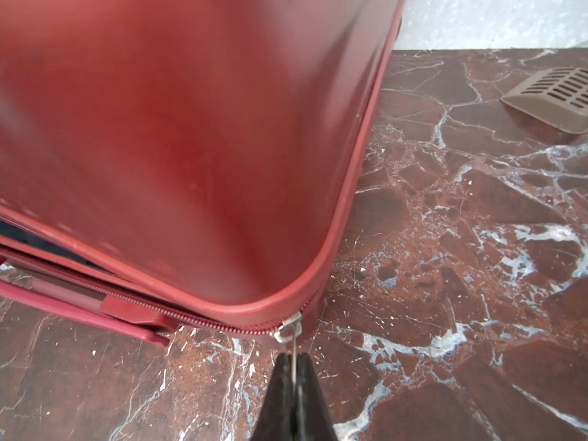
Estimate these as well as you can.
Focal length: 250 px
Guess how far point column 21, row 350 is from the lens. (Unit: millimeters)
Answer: 241 mm
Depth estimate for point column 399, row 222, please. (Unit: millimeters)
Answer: 266 mm
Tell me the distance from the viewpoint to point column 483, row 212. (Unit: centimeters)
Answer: 26.0 cm
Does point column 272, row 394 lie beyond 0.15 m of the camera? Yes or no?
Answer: no
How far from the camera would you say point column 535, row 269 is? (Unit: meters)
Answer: 0.226 m
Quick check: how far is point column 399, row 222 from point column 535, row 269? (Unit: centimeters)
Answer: 12.0 cm
